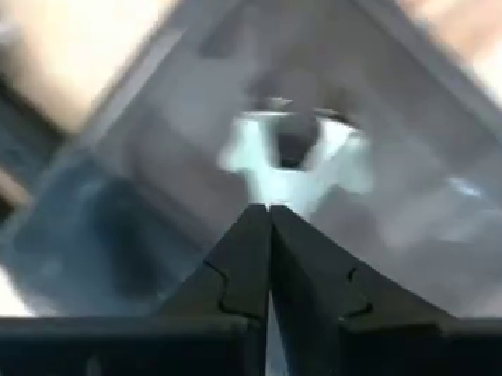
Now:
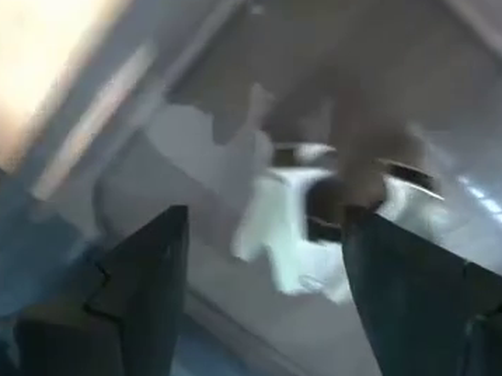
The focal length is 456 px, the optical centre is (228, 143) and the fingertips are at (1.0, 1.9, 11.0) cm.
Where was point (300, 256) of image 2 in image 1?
[271, 176]
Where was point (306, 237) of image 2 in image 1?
[272, 164]
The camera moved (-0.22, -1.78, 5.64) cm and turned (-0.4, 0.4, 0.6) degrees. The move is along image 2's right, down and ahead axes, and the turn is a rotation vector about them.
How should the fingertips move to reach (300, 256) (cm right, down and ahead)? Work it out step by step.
Same point in image 1: (271, 176)
Lens distortion: small
Corrected for the turn = (271, 176) rotated by (0.4, -0.4, -0.6) degrees = (268, 172)
Disparity in y = 172 - 256 = -84 px
Pixels from centre = 172 - 143 = 29 px
Depth = (focal length * move down - pixels from centre * move ahead) / disparity = (456 * (-1.78) - 29 * 5.64) / (-84) = (-811.68 - 163.56) / (-84) = -975.24 / (-84) = 11.6 cm
Right of the camera = (x - centre x) * depth / focal length = (300 - 228) * 11.6 / 456 = 1.8 cm
Down from the camera = (y - centre y) * depth / focal length = (256 - 143) * 11.6 / 456 = 2.9 cm
Offset = (right, down, depth) - fingertips = (1.8, 2.9, 11.6) - (1.0, 1.9, 11.0) = (0.8, 1.0, 0.6) cm
Would closing now pinch that exact spot? maybe
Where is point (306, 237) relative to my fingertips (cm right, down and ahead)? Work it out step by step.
Same point in image 1: (272, 164)
Lens distortion: small
Corrected for the turn = (272, 164) rotated by (0.4, -0.4, -0.6) degrees = (269, 160)
Disparity in y = 160 - 237 = -77 px
Pixels from centre = 160 - 143 = 17 px
Depth = (focal length * move down - pixels from centre * move ahead) / disparity = (456 * (-1.78) - 17 * 5.64) / (-77) = (-811.68 - 95.88) / (-77) = -907.56 / (-77) = 11.8 cm
Right of the camera = (x - centre x) * depth / focal length = (306 - 228) * 11.8 / 456 = 2.0 cm
Down from the camera = (y - centre y) * depth / focal length = (237 - 143) * 11.8 / 456 = 2.4 cm
Offset = (right, down, depth) - fingertips = (2.0, 2.4, 11.8) - (1.0, 1.9, 11.0) = (1.0, 0.5, 0.8) cm
Would closing now pinch that exact spot? maybe
